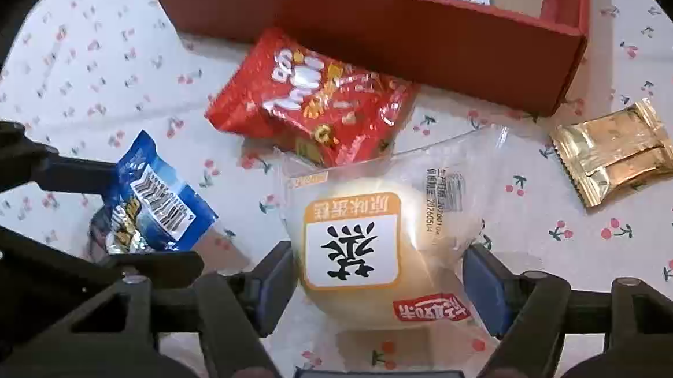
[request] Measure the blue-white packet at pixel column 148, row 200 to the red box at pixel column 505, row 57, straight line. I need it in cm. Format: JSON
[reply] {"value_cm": 19.2}
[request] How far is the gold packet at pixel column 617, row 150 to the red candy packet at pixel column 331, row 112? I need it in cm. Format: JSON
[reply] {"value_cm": 16.1}
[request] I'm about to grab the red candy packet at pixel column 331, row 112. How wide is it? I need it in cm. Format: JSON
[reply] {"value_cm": 6.0}
